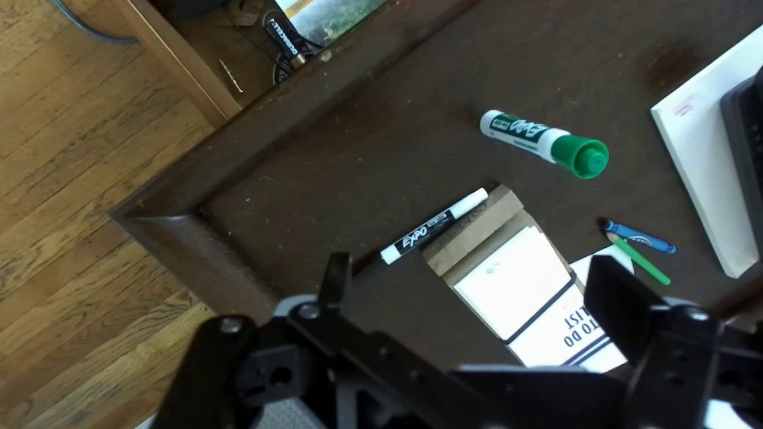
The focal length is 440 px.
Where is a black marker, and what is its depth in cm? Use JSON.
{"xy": [434, 226], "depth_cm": 32.2}
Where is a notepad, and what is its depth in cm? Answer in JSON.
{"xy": [515, 286], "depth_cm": 33.4}
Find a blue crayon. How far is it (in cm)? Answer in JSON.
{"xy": [641, 236], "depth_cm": 35.8}
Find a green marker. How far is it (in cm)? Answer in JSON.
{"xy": [524, 136], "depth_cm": 24.7}
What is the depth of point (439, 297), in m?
0.352
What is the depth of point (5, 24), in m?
0.790
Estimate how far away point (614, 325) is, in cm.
14.0
